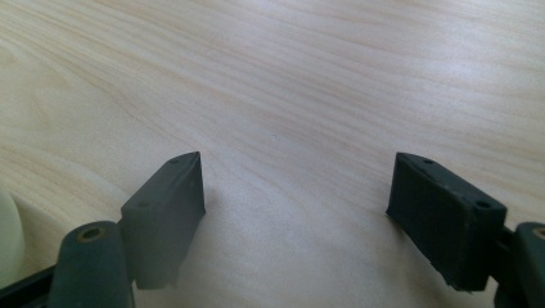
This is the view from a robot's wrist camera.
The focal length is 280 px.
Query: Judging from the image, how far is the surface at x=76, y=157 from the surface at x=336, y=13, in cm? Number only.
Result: 15.4
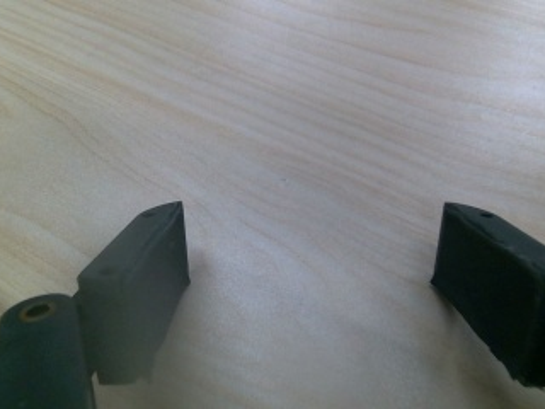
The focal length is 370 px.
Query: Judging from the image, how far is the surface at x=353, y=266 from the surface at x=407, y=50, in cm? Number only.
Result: 9.9
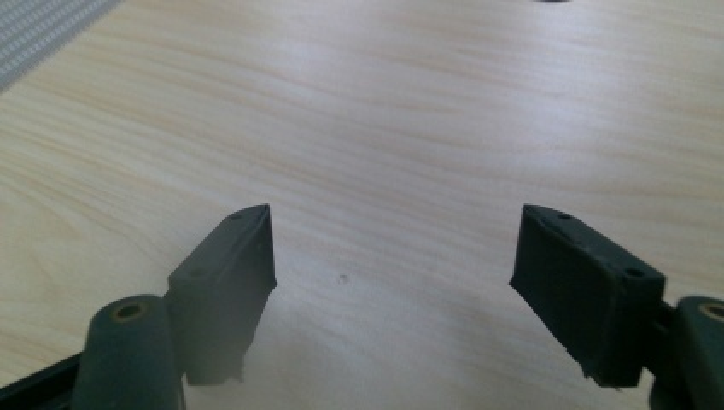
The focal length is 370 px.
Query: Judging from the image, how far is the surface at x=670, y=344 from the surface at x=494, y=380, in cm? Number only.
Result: 6.0
